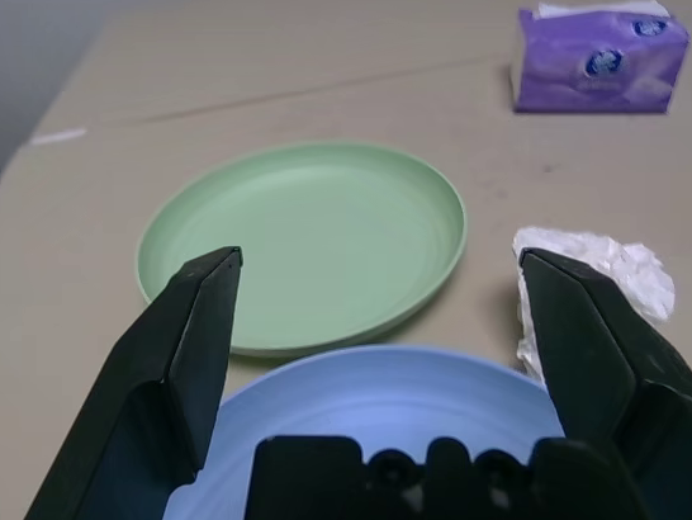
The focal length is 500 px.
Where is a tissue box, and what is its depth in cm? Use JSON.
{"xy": [601, 58], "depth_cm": 38.3}
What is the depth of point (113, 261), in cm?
31.7
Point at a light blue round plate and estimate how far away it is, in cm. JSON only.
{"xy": [389, 397], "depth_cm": 21.0}
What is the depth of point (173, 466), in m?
0.085
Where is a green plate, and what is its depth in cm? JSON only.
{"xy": [350, 232], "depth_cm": 31.1}
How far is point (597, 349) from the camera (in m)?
0.089
